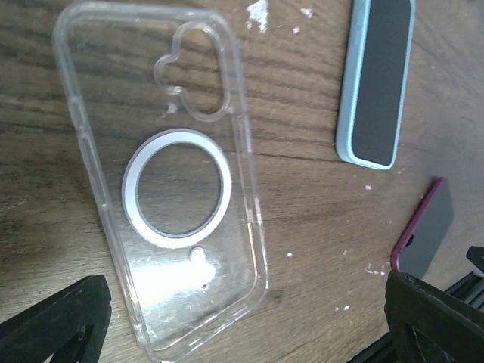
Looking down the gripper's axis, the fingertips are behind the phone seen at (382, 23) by 18cm.
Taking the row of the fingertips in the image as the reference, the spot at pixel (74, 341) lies below it.
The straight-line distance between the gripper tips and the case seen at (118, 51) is 10cm.
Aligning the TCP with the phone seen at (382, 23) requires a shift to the right.
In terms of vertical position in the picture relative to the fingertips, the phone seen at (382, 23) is further up.
